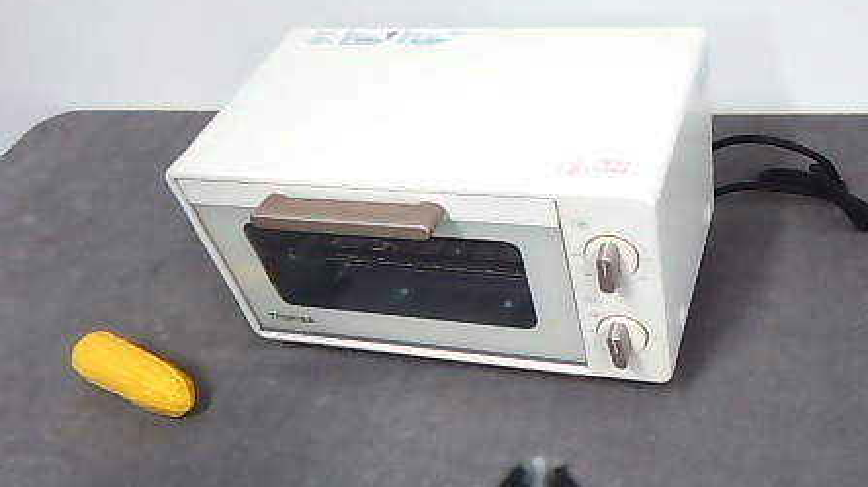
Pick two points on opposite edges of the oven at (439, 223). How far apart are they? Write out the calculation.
True size ≈ 26.3 cm
Endpoints: (439, 30), (439, 356)
Size in pixels = 356 − 30 = 326 px
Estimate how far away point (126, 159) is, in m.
1.045
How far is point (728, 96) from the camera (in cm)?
92.4
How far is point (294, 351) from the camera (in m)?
0.779
